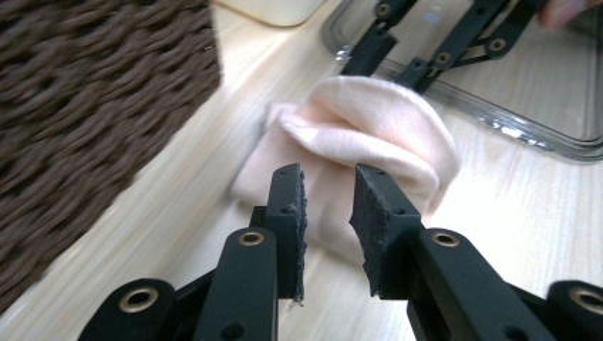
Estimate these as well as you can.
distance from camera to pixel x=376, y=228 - 8.0 cm.
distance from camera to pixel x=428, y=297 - 6.6 cm.
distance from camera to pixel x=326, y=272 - 14.3 cm.
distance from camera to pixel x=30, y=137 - 10.2 cm.
